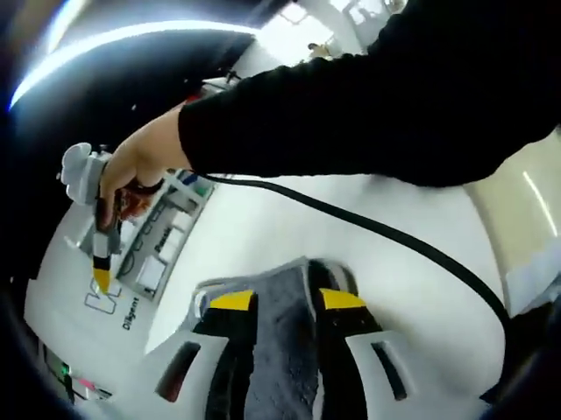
The spot at pixel (166,326) is at a depth of 43.0 cm.
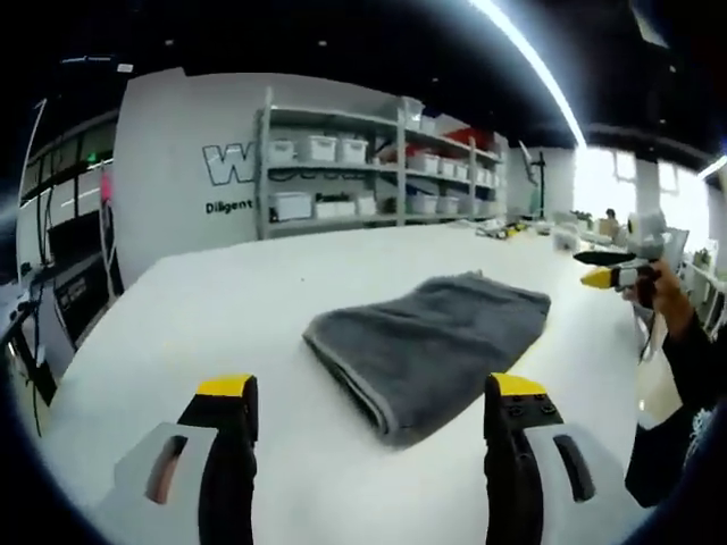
The folded grey towel near (429,344) is at a depth of 23.3 cm.
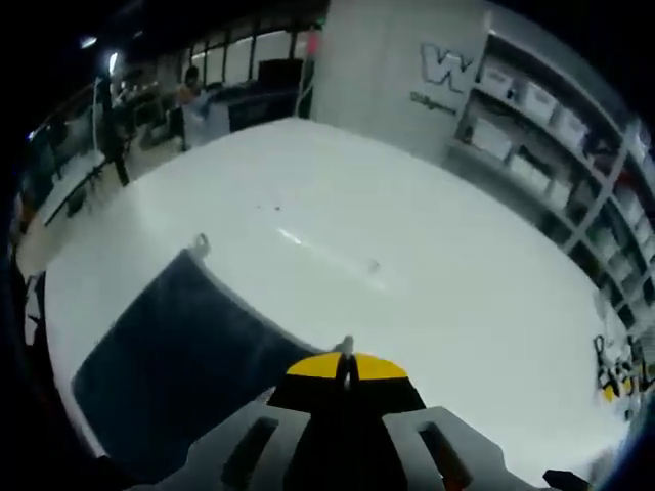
The person near (191,97) is at a depth of 150.0 cm.
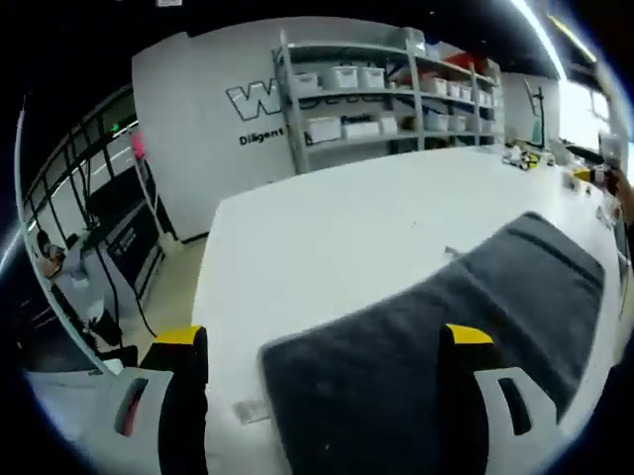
The dark grey towel near (426,346) is at a depth of 20.1 cm.
